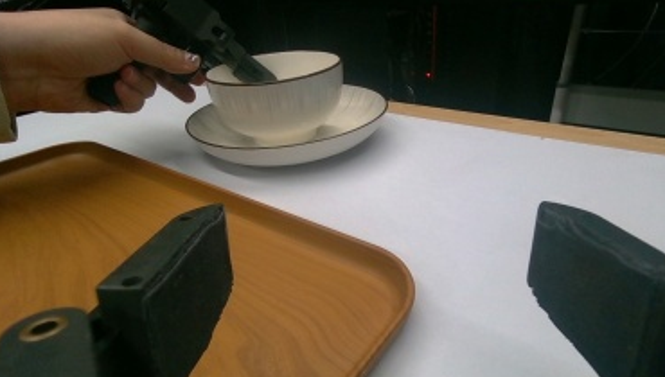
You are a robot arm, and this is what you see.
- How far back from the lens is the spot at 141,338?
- about 61 millimeters
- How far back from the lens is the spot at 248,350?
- about 163 millimeters
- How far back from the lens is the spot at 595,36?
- about 1445 millimeters
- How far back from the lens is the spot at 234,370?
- about 155 millimeters
